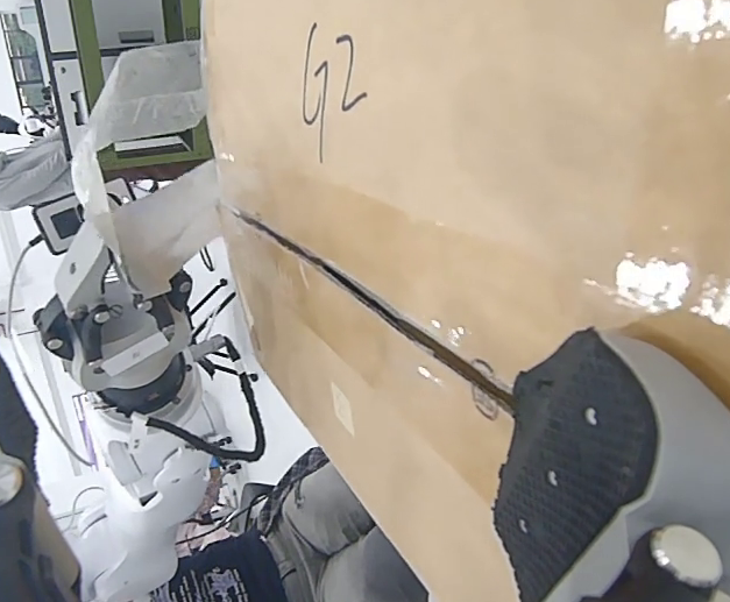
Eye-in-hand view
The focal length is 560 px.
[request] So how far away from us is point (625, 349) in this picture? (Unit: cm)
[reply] 8.6 cm
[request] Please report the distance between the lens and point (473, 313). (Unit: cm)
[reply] 13.8 cm
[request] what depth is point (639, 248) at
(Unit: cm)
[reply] 9.2 cm
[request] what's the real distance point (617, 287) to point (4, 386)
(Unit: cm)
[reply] 10.8 cm
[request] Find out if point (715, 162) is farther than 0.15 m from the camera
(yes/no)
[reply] no
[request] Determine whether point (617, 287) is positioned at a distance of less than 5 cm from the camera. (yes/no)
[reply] no
